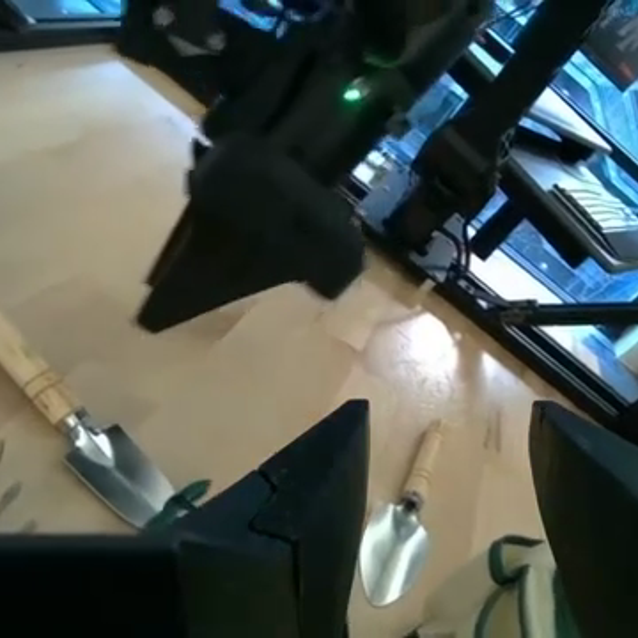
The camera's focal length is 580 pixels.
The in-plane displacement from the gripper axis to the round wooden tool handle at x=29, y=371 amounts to 192 millimetres to the left and 63 millimetres down.
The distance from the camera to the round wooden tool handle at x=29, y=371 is 282 millimetres.
